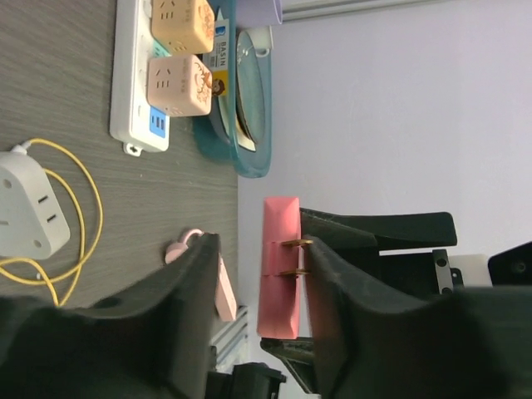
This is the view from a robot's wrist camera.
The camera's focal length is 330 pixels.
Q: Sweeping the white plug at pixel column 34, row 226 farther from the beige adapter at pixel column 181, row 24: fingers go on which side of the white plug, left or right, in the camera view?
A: right
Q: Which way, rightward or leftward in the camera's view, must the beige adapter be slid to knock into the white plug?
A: leftward
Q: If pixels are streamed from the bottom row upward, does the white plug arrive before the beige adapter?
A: yes
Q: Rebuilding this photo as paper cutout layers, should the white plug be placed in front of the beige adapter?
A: yes
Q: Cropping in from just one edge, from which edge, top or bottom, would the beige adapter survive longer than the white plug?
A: bottom
